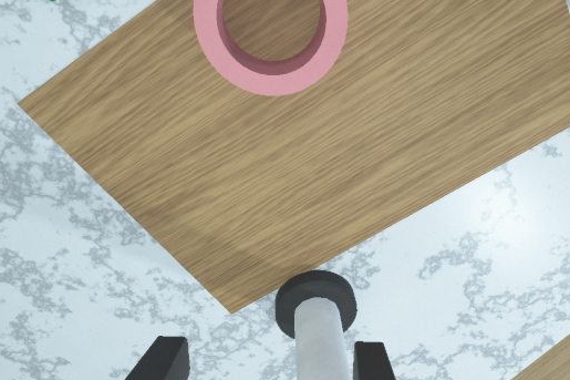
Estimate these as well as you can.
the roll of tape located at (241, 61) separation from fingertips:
27cm
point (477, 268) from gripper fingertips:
45cm
